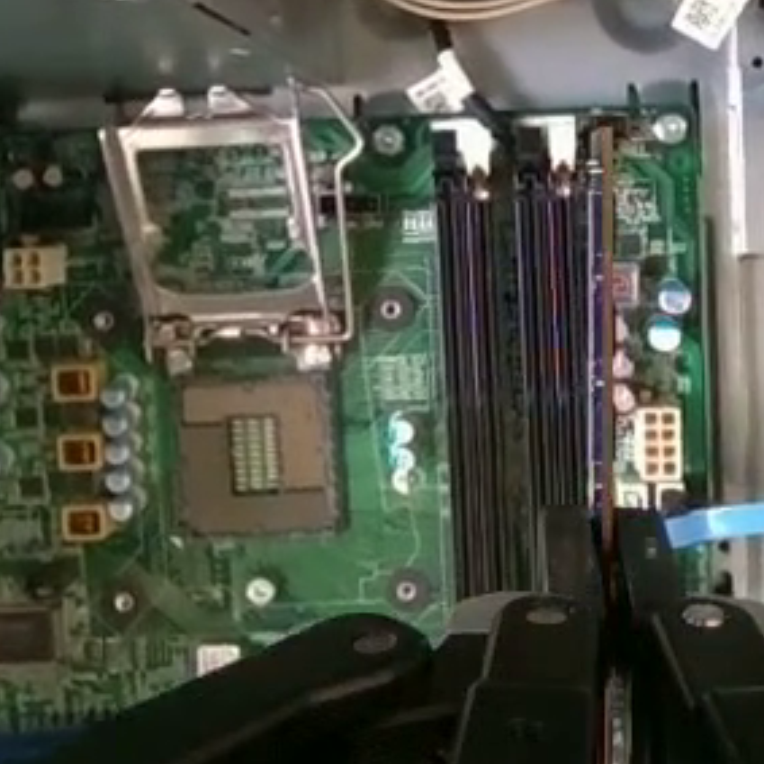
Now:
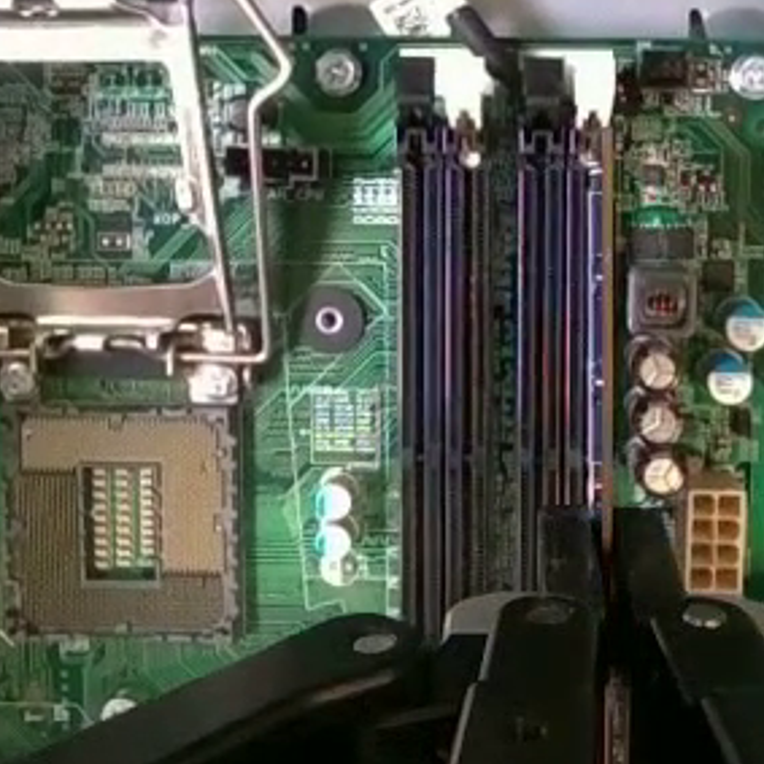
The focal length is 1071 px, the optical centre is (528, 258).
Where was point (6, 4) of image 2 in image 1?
[179, 112]
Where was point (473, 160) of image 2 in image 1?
[484, 195]
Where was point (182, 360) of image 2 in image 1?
[292, 342]
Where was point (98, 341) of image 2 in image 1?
[236, 331]
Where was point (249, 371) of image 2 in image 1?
[339, 346]
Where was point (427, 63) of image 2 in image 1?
[451, 133]
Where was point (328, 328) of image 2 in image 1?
[389, 314]
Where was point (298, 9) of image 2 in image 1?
[357, 96]
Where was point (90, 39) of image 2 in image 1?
[230, 131]
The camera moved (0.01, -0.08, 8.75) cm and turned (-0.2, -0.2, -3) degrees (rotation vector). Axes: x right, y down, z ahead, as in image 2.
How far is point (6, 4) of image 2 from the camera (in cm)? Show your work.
Match in image 1: (179, 112)
Lens distortion: small
Without the rotation = (179, 112) rotated by (0.2, 0.2, 3) degrees = (191, 90)
Shift in x = 191 - 6 = 185 px
Pixels from centre = 191 - 528 = -337 px
Depth = (focal length * move right - pixels from centre * move ahead) / shift = (1071 * 0.01 - (-337) * 8.75) / 185 = (10.71 - (-2948.75)) / 185 = 2959.46 / 185 = 16.0 cm
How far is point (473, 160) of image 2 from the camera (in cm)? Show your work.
Match in image 1: (484, 195)
Lens distortion: small
Without the rotation = (484, 195) rotated by (0.2, 0.2, 3) degrees = (491, 189)
Shift in y = 189 - 160 = 29 px
Pixels from centre = 189 - 258 = -69 px
Depth = (focal length * move down - pixels from centre * move ahead) / shift = (1071 * (-0.08) - (-69) * 8.75) / 29 = (-85.68 - (-603.75)) / 29 = 518.07 / 29 = 17.9 cm
